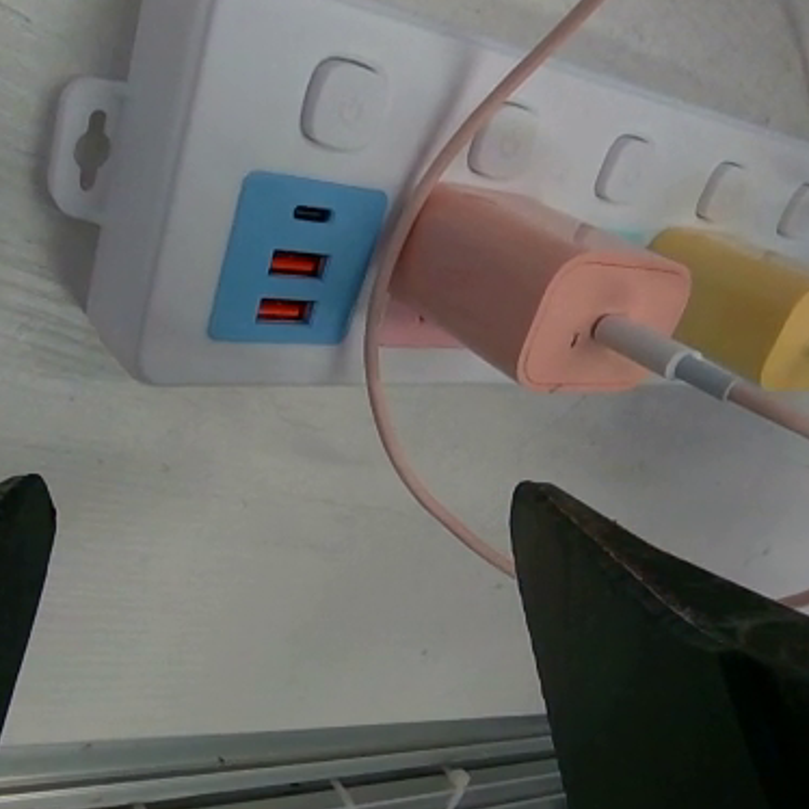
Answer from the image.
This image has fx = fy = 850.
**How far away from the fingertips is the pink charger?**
5.8 cm

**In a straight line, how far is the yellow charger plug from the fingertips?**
12.6 cm

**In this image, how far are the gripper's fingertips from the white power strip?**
7.4 cm

